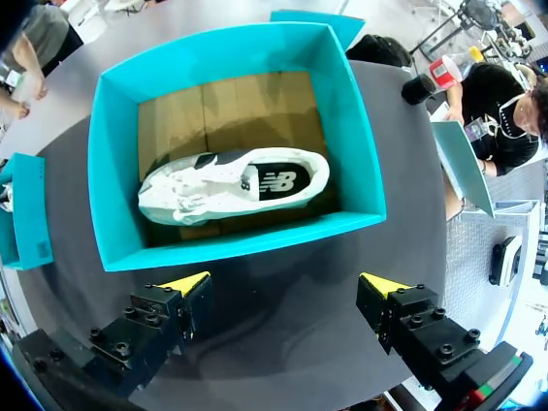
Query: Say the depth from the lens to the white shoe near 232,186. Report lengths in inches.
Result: 9.5
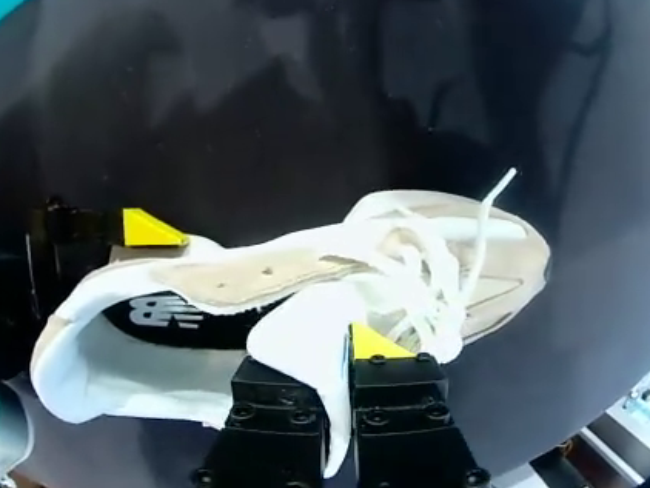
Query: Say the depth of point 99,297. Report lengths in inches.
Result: 4.3
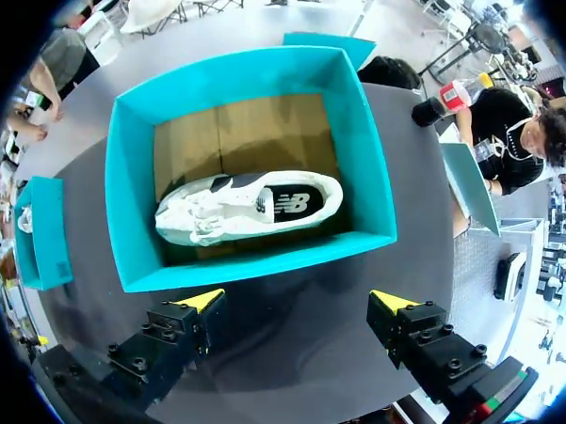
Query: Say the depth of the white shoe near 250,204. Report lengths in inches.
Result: 9.4
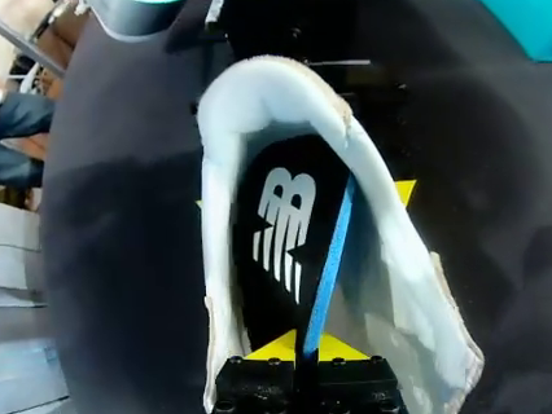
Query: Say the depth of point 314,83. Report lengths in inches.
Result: 3.1
